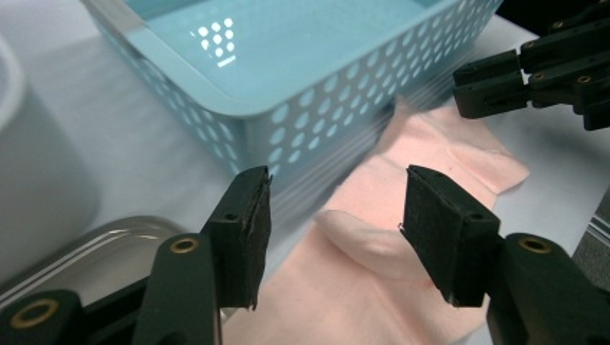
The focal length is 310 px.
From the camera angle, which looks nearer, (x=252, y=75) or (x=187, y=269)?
(x=187, y=269)

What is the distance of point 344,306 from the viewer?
0.15 m

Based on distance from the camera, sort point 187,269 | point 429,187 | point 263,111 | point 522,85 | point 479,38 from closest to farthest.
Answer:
1. point 187,269
2. point 429,187
3. point 263,111
4. point 522,85
5. point 479,38

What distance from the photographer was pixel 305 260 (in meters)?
0.16

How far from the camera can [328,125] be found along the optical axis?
0.18 m

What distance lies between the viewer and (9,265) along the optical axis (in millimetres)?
131

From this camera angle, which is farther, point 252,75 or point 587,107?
point 252,75

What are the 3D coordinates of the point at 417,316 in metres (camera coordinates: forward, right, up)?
(0.145, 0.052, -0.067)

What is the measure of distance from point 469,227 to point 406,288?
93 mm

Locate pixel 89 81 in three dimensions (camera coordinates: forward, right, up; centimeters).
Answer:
(21.4, -14.9, 6.3)

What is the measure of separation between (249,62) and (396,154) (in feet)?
0.43

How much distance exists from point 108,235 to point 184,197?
0.04 meters

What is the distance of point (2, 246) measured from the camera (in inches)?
4.81

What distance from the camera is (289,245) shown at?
0.551 feet

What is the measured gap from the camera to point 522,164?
0.673 ft

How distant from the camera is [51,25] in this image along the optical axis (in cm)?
24.1

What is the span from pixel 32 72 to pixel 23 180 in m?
0.15

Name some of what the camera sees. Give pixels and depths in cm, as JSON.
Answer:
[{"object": "basket", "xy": [288, 122], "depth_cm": 13.8}, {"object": "pink cloth", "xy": [432, 144], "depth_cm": 21.0}]
